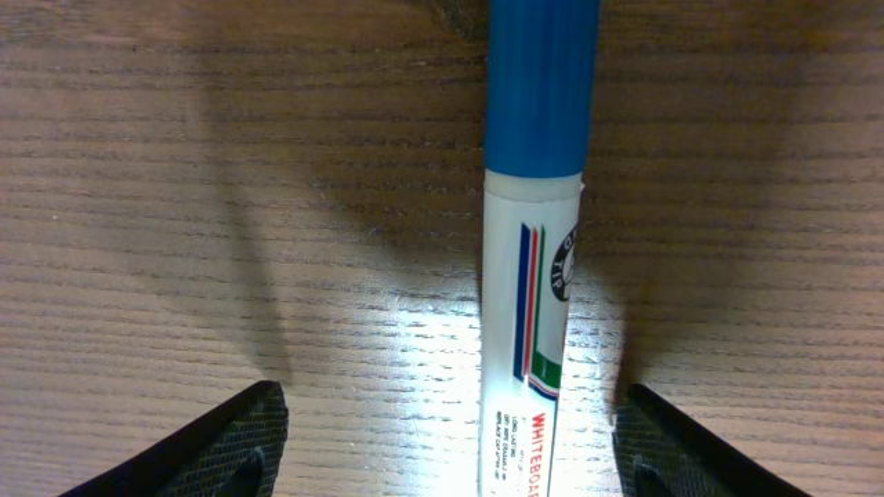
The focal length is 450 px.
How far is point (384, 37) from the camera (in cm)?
6.9
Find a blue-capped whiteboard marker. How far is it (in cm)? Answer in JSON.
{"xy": [544, 29], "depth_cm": 5.3}
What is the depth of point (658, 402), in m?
0.083
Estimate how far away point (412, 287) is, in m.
0.087
